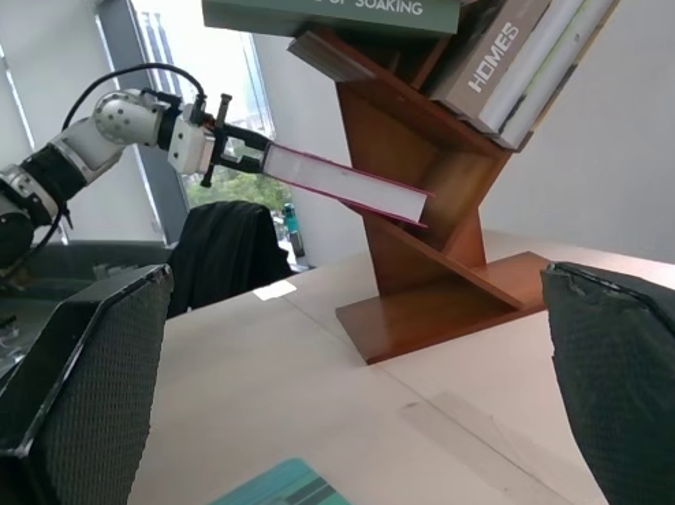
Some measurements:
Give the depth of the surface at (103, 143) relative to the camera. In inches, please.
21.8 in.
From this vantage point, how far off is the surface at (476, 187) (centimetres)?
59.3 cm.
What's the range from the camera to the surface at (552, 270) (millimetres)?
102 mm.
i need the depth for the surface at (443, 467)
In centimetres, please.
42.6 cm.
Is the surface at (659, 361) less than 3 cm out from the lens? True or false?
False.
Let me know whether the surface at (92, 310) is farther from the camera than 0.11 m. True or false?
False.
